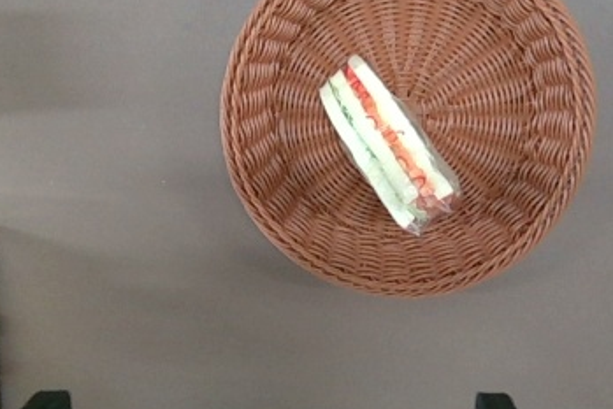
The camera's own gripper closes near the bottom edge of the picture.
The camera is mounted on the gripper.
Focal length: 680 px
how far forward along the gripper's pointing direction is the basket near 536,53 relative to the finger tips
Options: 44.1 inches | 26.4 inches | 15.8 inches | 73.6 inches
15.8 inches
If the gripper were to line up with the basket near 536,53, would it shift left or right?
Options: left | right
right
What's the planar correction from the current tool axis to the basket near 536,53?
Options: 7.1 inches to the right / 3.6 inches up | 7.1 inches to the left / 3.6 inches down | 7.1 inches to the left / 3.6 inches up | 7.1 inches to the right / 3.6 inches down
7.1 inches to the right / 3.6 inches up
